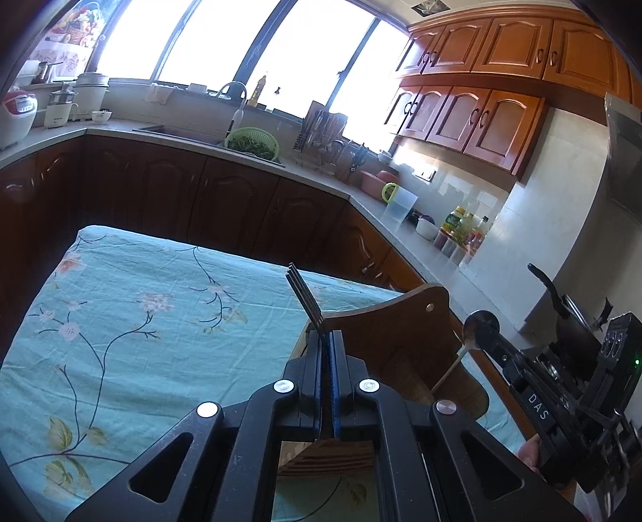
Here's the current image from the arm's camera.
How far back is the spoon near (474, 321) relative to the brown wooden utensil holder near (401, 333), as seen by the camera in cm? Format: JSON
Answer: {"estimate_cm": 3.0}
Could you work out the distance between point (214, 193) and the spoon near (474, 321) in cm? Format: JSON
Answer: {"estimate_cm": 111.7}
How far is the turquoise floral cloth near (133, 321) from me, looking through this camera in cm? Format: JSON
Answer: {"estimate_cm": 20.7}
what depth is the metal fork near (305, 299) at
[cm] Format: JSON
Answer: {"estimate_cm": 11.6}
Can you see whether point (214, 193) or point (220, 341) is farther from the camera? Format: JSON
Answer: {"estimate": "point (214, 193)"}
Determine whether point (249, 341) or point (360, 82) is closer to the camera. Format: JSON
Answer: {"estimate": "point (249, 341)"}
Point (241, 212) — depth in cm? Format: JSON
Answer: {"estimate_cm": 110.0}
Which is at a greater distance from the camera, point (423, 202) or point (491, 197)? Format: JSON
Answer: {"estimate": "point (423, 202)"}
